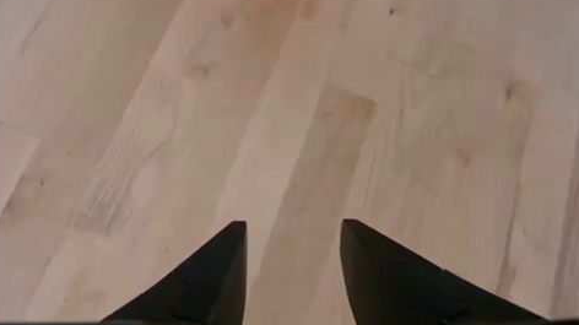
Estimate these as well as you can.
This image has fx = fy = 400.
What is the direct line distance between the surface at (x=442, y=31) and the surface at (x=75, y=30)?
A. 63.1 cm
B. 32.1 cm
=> B
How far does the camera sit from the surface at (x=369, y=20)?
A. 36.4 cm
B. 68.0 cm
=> A
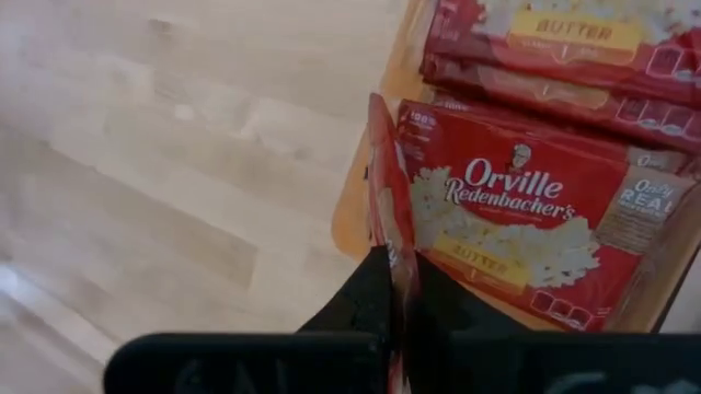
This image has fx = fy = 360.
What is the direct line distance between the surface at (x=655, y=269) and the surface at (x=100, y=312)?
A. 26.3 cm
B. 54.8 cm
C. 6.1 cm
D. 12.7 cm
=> B
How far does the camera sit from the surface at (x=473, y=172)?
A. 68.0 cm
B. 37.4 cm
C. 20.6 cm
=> C
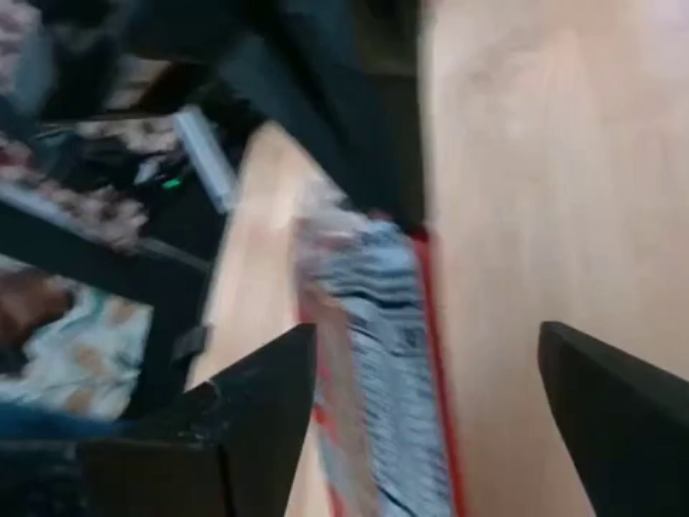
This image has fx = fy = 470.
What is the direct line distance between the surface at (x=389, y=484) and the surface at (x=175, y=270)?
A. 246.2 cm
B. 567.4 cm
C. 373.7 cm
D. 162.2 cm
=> A
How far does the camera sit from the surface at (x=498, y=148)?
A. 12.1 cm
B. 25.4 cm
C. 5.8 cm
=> B
